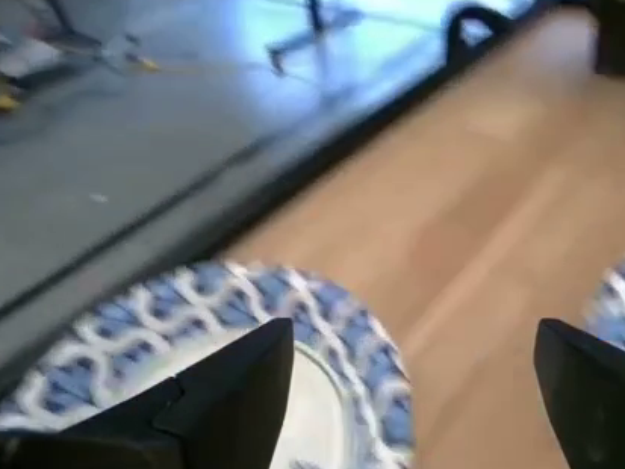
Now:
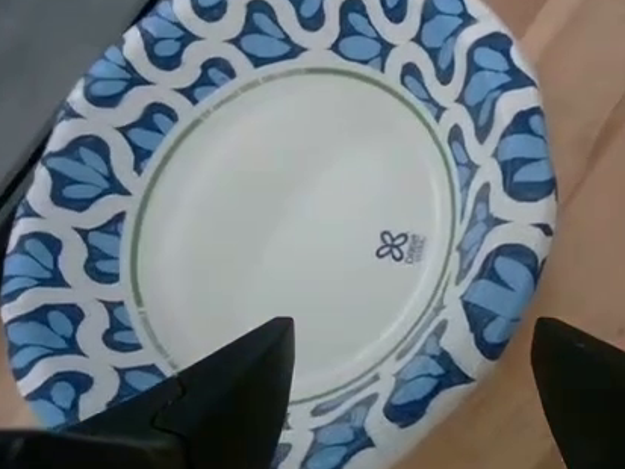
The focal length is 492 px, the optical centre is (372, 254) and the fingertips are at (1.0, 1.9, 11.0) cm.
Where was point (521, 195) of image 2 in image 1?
[393, 446]
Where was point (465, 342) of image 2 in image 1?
out of view
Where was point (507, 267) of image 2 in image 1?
out of view
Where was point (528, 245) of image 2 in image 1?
out of view
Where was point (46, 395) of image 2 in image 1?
out of view
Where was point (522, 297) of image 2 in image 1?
out of view
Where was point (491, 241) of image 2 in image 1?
out of view
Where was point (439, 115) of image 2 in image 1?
[348, 386]
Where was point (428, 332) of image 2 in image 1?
out of view
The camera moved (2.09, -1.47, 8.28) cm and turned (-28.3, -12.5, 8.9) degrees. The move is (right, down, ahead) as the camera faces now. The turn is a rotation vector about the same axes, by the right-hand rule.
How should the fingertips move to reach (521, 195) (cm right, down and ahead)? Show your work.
In image 1: (393, 446)
Lens distortion: small, but the shift is too small to rely on once the turn is undone
Estimated depth ≈ 12.0 cm
Right of the camera = (x − centre x) × depth ÷ focal length = (521 − 372) × 12.0 ÷ 492 = 3.6 cm
Down from the camera = (y − centre y) × depth ÷ focal length = (195 − 254) × 12.0 ÷ 492 = -1.4 cm
Offset = (right, down, depth) − fingertips = (3.6, -1.4, 12.0) − (1.0, 1.9, 11.0) = (2.6, -3.3, 1.0) cm
Between the fingers? no
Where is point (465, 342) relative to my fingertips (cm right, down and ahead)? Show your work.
In image 1: out of view, so can't triangulate
Estimated depth ≈ 11.3 cm
Right of the camera = (x − centre x) × depth ÷ focal length = (465 − 372) × 11.3 ÷ 492 = 2.1 cm
Down from the camera = (y − centre y) × depth ÷ focal length = (342 − 254) × 11.3 ÷ 492 = 2.0 cm
Offset = (right, down, depth) − fingertips = (2.1, 2.0, 11.3) − (1.0, 1.9, 11.0) = (1.1, 0.1, 0.3) cm
Between the fingers? yes
